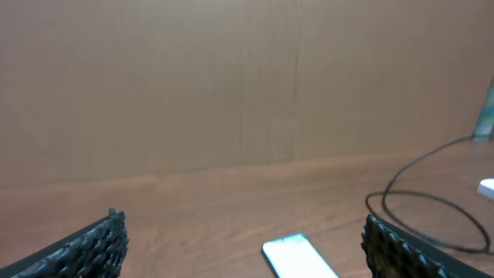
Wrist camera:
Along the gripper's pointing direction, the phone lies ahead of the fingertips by 181mm.
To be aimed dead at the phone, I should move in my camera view down.
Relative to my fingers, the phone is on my right.
